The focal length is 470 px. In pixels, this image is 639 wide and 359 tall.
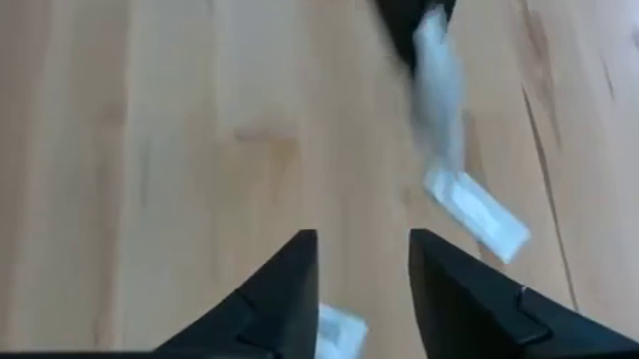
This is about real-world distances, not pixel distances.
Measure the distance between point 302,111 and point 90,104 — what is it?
11.0 centimetres

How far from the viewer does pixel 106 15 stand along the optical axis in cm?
26.2

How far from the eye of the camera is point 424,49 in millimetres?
148

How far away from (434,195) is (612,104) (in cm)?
12.6

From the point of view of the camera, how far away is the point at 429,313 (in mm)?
93

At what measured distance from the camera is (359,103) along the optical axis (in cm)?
25.7

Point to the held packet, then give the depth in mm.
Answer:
[437, 82], 149 mm

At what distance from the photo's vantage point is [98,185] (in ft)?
0.763

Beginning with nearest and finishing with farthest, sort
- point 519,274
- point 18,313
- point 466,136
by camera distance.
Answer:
point 18,313, point 519,274, point 466,136

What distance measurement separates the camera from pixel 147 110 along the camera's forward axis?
0.809 feet

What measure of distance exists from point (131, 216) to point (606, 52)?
0.287 metres

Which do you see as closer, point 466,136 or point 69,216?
point 69,216

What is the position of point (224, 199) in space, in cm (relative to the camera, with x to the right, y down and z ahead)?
(-4.7, 1.0, 23.5)

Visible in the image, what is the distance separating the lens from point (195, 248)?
0.744ft

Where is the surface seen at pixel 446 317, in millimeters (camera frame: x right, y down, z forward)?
(23, 25, 84)

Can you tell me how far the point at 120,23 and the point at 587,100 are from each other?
270mm

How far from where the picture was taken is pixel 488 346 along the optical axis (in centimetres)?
6.8

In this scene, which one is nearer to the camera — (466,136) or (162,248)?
(162,248)
